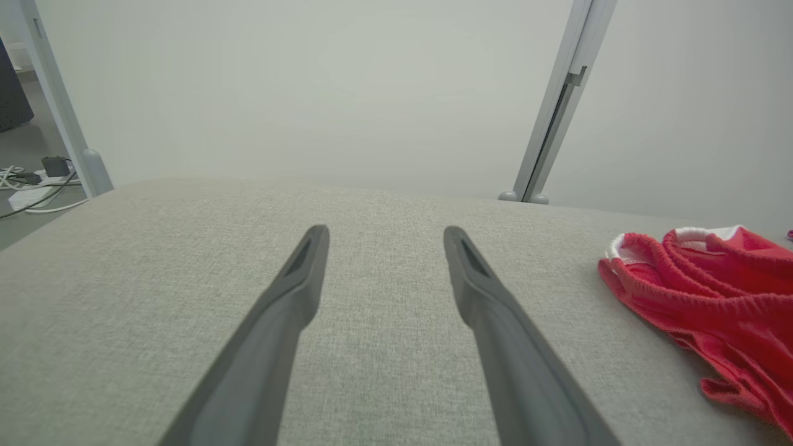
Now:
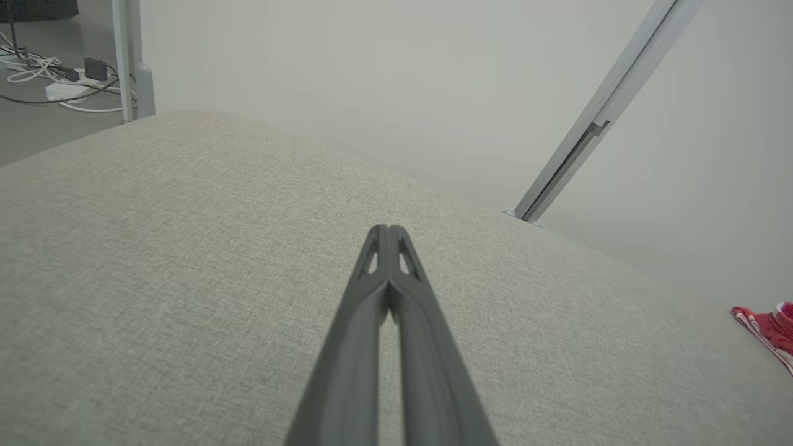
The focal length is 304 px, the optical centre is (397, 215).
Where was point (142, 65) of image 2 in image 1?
[89, 151]
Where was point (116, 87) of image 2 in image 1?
[76, 178]
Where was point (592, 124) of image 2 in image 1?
[569, 74]
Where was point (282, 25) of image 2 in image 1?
[211, 67]
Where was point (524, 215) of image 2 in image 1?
[525, 191]
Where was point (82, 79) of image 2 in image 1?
[44, 180]
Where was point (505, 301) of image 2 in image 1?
hidden
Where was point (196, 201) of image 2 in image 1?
[105, 305]
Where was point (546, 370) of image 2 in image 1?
[603, 415]
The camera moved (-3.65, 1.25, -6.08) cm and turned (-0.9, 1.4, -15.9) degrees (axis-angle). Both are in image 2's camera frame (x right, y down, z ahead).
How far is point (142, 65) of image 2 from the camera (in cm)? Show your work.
Match in image 1: (89, 151)
Lens distortion: too large to triangulate
Depth ≈ 68.7 cm
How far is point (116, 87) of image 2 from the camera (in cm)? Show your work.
Match in image 1: (76, 178)
Lens distortion: too large to triangulate
Depth ≈ 97.1 cm
